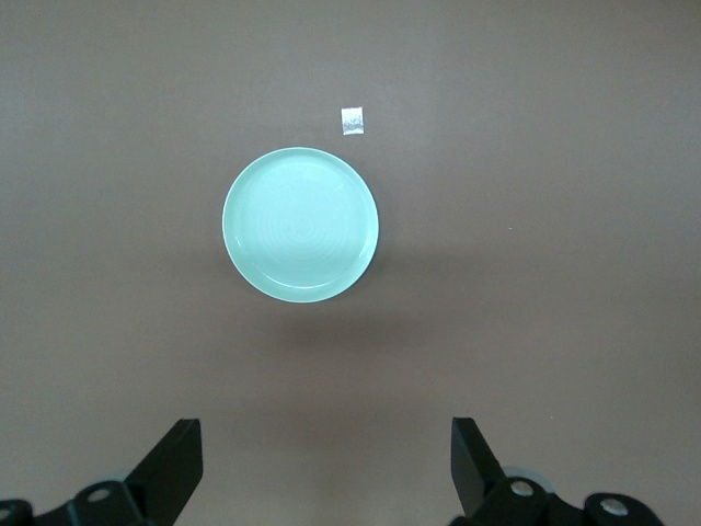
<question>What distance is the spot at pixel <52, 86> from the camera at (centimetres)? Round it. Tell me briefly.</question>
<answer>About 48 centimetres.</answer>
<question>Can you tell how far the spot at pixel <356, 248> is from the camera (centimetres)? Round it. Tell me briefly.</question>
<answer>About 51 centimetres.</answer>
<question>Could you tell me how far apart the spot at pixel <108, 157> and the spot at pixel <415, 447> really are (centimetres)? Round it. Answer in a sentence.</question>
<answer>The distance is about 54 centimetres.</answer>
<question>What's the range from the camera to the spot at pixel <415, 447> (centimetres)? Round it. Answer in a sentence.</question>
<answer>Its depth is about 58 centimetres.</answer>
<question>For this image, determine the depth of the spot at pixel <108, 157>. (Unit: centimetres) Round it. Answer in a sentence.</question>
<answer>That's 50 centimetres.</answer>
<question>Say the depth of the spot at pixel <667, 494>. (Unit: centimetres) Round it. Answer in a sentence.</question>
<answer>The depth is 60 centimetres.</answer>
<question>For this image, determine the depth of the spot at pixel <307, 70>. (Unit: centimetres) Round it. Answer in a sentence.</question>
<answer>I'd estimate 48 centimetres.</answer>
